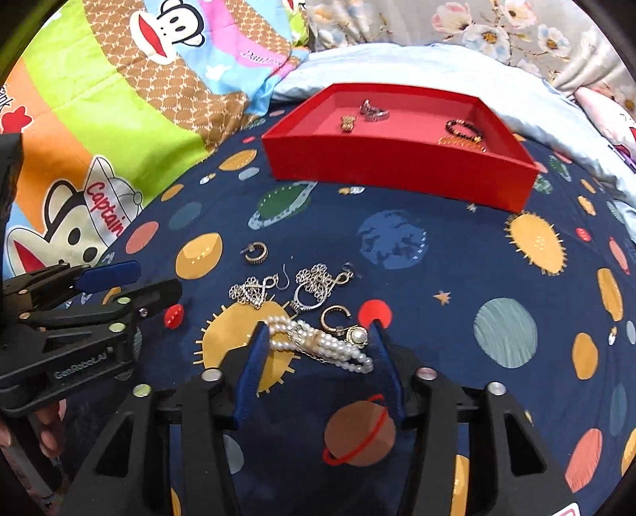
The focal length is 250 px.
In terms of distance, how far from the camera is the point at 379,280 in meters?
0.151

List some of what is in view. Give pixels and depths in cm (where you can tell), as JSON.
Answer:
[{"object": "red tray", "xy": [397, 171], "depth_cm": 18.2}, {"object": "gold bracelet", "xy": [462, 143]}, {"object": "small silver earrings", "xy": [253, 291], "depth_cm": 15.9}]

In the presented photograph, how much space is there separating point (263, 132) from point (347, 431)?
38.6 cm

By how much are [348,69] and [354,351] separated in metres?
0.579

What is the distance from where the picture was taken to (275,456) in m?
0.096

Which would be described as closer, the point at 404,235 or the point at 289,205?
the point at 404,235

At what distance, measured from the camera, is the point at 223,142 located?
0.346 m

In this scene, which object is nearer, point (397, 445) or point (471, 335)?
point (397, 445)

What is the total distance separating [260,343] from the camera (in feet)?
0.333

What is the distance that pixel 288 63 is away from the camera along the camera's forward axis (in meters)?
0.471

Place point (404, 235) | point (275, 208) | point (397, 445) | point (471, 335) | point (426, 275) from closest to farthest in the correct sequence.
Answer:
point (397, 445) < point (471, 335) < point (426, 275) < point (404, 235) < point (275, 208)

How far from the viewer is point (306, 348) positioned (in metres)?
0.125

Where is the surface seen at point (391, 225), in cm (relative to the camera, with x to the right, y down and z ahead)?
(5.3, -3.1, 17.6)

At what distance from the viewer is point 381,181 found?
0.196 metres

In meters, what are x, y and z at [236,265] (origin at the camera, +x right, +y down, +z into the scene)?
(-0.061, -0.001, 0.175)

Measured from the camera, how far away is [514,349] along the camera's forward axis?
0.106 m

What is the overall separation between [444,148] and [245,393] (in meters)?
0.192

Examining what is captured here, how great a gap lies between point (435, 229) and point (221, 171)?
0.248 meters
